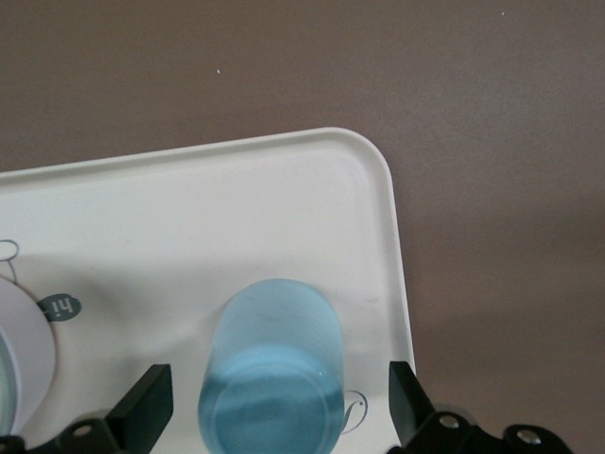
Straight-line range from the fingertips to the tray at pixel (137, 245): 0.11 metres.
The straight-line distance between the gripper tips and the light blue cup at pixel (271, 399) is 0.03 metres.
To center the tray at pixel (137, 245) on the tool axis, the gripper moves 0.09 metres to the left and 0.05 metres up.
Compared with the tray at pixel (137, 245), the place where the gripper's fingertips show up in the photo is lower.
